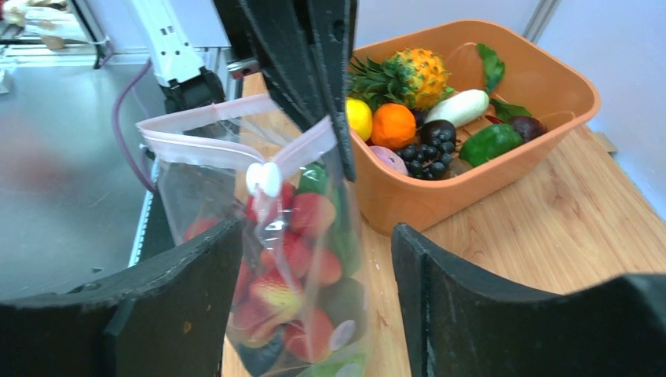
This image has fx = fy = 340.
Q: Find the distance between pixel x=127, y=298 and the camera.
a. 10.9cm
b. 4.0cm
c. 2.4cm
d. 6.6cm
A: d
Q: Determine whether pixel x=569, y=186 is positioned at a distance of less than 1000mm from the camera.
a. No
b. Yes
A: b
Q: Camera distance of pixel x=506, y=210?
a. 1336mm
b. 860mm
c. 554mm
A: c
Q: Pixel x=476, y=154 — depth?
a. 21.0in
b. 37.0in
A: a
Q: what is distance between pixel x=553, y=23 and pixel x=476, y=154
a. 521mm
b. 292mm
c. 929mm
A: a
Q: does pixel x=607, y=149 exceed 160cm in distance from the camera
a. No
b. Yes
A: a
